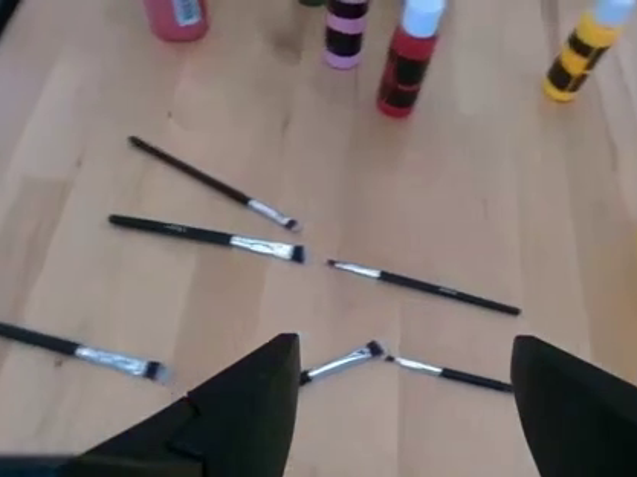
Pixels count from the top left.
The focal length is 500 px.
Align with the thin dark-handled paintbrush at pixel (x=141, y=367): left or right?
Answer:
left
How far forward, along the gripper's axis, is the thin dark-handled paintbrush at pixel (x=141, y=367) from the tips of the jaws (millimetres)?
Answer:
159
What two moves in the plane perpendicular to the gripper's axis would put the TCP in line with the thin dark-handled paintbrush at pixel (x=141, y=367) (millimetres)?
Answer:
left 144, down 101
